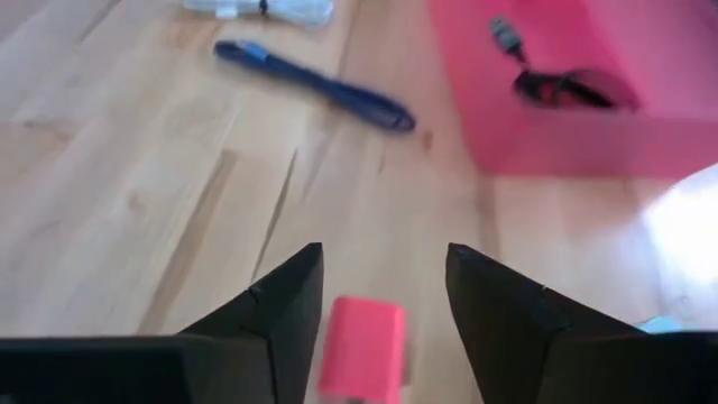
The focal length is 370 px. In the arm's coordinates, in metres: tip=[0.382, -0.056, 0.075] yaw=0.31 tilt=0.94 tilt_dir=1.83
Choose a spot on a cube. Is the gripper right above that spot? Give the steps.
Cube: pixel (361, 348)
Where the gripper would land: (373, 315)
Gap right in the image ~ -0.005 m
Gap up in the image ~ -0.014 m
Image right, in the arm's axes = (cos(yaw), sin(yaw)) = (cos(0.31), sin(0.31)) = (0.952, 0.305)
Image up, in the arm's axes = (-sin(yaw), cos(yaw)) = (-0.305, 0.952)
Move = gap right * image right + gap up * image up = -0.005 * (0.952, 0.305) + (-0.014) * (-0.305, 0.952) = (0.000, -0.015) m
Target = tip + move = (0.382, -0.056) + (0.000, -0.015) = (0.382, -0.071) m
Distance to move = sqrt(0.000**2 + (-0.015)**2) = 0.015 m
Lined up (within 0.02 m)? 0.015 < 0.02, so yes
